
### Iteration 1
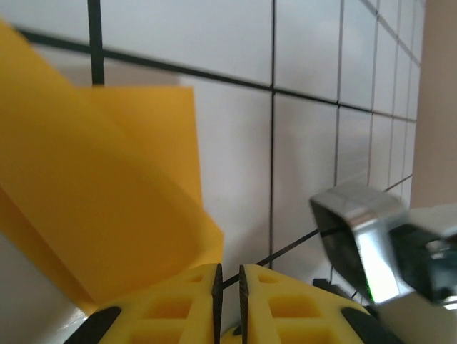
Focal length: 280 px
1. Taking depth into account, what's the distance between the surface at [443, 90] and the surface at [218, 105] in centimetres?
Just about 62 centimeters.
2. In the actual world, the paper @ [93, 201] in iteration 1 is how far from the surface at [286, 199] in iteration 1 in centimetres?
Looks like 13 centimeters.

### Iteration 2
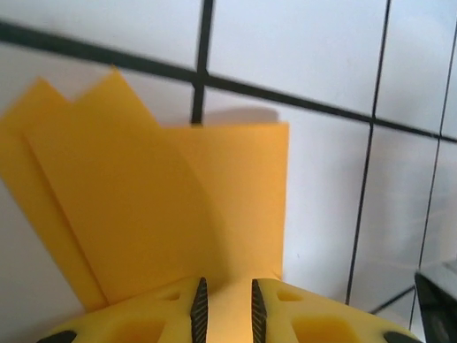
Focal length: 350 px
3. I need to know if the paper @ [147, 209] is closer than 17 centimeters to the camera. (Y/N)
Y.
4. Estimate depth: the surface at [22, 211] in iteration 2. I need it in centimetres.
Somewhere near 6 centimeters.
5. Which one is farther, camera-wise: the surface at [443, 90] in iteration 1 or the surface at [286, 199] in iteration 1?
The surface at [443, 90] in iteration 1, it's more distant.
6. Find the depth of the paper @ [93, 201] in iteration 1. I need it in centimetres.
Depth: 8 centimeters.
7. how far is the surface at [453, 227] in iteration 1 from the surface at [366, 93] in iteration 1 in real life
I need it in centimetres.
roughly 22 centimeters
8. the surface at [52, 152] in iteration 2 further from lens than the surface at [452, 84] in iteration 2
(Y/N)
N.
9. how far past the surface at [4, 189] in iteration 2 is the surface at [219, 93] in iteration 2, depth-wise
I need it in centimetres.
Depth difference is 3 centimeters.
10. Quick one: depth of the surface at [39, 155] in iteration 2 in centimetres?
Roughly 6 centimeters from the viewpoint.
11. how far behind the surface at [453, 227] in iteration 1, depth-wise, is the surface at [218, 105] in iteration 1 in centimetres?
About 3 centimeters further away.
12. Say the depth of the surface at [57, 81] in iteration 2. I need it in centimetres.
Somewhere near 7 centimeters.
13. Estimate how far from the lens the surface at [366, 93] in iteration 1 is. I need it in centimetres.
The camera is 29 centimeters from the surface at [366, 93] in iteration 1.
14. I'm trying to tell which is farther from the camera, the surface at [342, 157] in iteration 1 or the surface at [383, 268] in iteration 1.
The surface at [342, 157] in iteration 1 is more distant.
